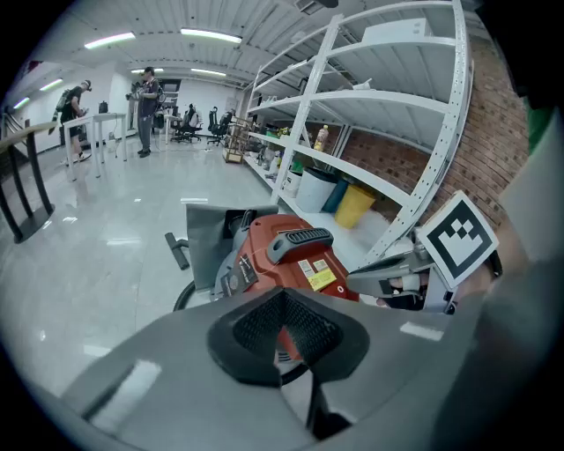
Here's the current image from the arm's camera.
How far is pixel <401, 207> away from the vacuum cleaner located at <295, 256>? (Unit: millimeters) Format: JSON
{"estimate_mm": 1159}
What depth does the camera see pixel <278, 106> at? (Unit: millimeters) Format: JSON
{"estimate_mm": 1259}
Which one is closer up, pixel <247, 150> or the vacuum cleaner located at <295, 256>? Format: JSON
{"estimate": "vacuum cleaner located at <295, 256>"}
